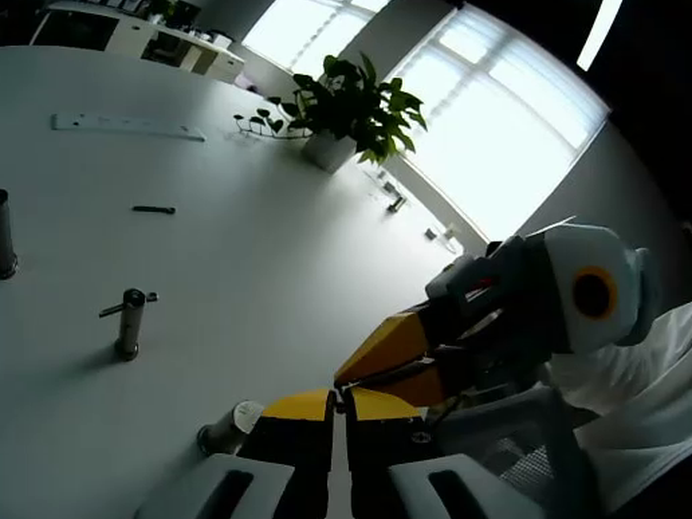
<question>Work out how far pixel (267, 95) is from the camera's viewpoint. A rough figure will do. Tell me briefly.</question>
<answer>It's about 3.0 metres away.</answer>
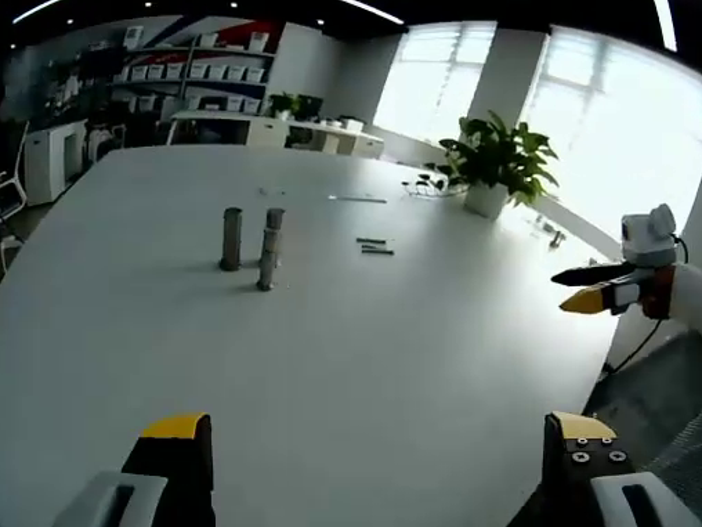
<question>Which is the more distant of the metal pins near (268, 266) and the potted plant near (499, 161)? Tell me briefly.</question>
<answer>The potted plant is the farther one.</answer>
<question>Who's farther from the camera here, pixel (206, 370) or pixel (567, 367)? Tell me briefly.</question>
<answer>Pixel (567, 367) is the farther one.</answer>
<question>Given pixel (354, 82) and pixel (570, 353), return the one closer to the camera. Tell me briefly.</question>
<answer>Pixel (570, 353), it seems.</answer>
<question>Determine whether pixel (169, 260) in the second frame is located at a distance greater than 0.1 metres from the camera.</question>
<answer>Yes</answer>
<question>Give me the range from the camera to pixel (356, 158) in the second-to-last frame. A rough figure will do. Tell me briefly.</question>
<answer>Roughly 1.4 metres from the viewpoint.</answer>
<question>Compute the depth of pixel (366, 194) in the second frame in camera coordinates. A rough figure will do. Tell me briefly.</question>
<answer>It's roughly 0.7 metres from the lens.</answer>
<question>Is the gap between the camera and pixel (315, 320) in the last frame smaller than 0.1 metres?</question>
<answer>No</answer>
